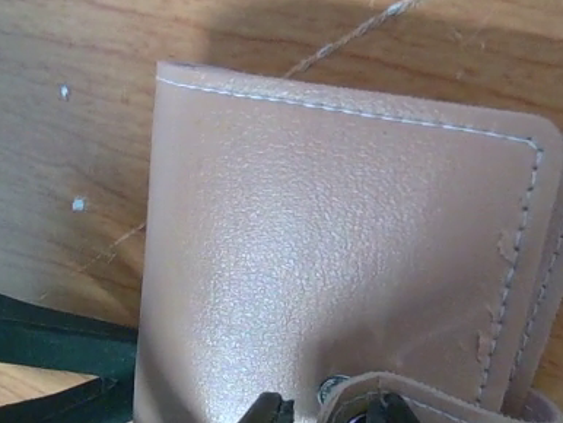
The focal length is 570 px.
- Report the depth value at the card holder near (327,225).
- About 9.3cm.
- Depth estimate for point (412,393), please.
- About 8.9cm.
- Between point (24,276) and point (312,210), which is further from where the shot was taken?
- Point (24,276).
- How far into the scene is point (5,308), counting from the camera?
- About 12.7cm.
